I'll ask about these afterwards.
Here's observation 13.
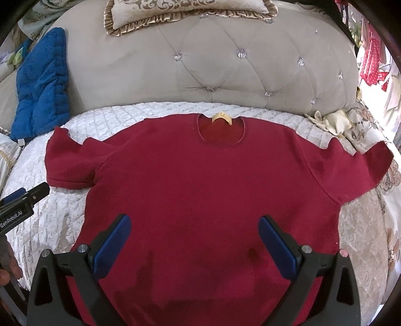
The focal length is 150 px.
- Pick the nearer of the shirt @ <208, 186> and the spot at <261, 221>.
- The spot at <261, 221>.
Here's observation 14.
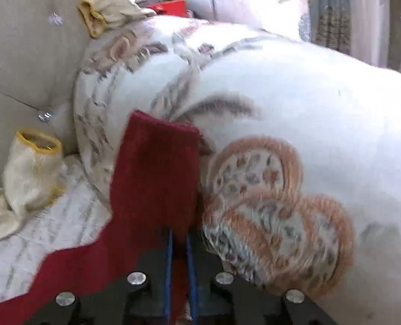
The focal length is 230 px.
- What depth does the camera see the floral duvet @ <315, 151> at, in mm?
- 86 millimeters.
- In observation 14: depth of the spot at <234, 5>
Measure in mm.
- 1134 millimeters.
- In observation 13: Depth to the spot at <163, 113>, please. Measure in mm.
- 335 millimeters.
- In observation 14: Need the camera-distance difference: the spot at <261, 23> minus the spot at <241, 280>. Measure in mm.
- 978 millimeters.
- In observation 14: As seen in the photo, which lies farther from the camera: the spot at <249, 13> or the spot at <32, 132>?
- The spot at <249, 13>.
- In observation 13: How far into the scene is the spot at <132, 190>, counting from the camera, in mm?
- 178 millimeters.
